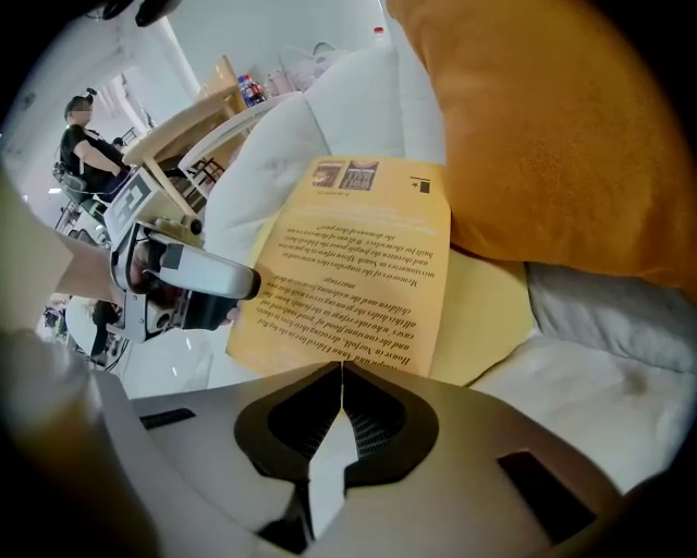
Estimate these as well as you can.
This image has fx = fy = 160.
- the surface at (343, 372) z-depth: 9.9 centimeters
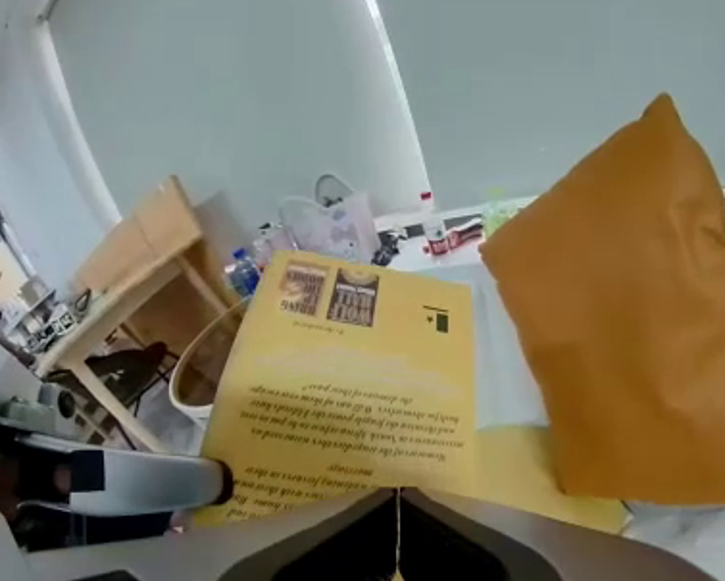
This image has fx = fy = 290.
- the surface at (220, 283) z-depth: 130.4 centimeters
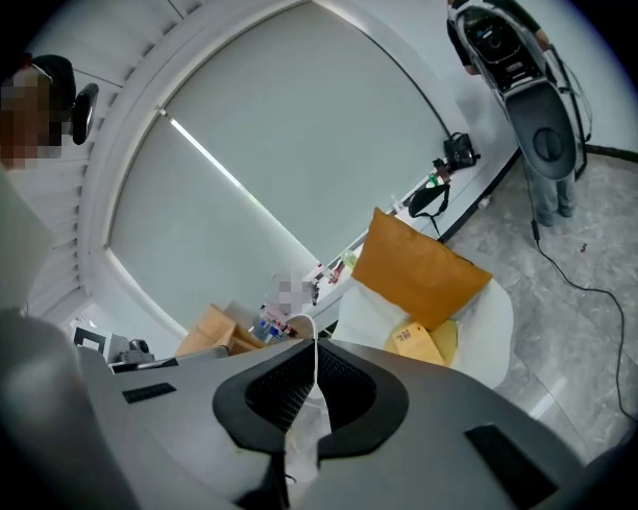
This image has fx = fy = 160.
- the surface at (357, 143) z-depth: 104.2 centimeters
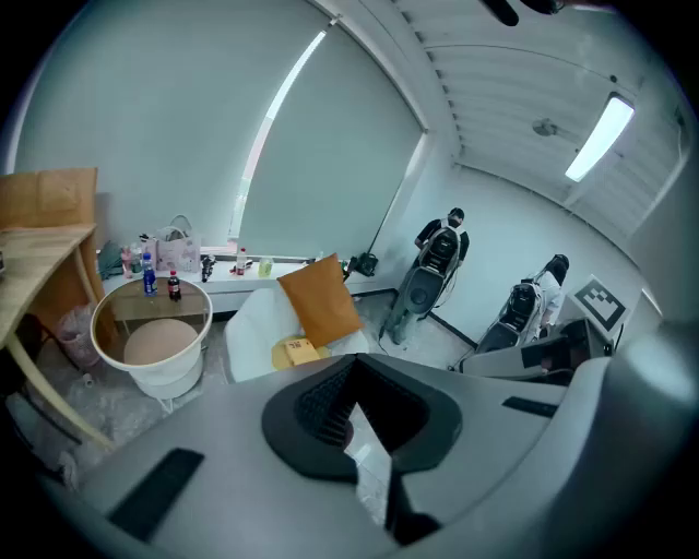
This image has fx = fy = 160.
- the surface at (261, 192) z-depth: 104.1 centimeters
